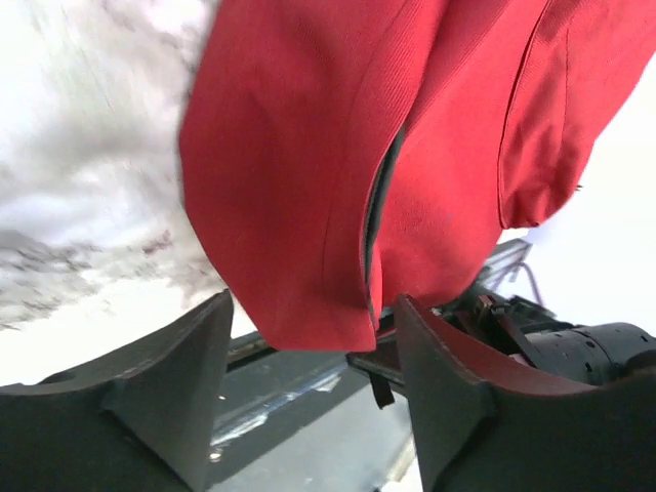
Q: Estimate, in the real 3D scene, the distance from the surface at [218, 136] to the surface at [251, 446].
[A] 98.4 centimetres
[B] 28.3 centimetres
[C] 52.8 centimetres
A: B
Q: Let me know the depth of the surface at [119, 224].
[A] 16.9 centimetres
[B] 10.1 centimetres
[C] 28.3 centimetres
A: A
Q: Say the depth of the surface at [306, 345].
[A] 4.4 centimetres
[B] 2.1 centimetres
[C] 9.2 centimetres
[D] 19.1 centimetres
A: D
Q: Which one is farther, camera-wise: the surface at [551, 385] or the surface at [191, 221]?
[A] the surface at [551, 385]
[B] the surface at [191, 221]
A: B
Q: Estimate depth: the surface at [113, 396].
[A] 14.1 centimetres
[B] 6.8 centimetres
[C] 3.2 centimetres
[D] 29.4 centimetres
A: B
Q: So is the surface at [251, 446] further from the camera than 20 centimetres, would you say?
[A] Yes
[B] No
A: A
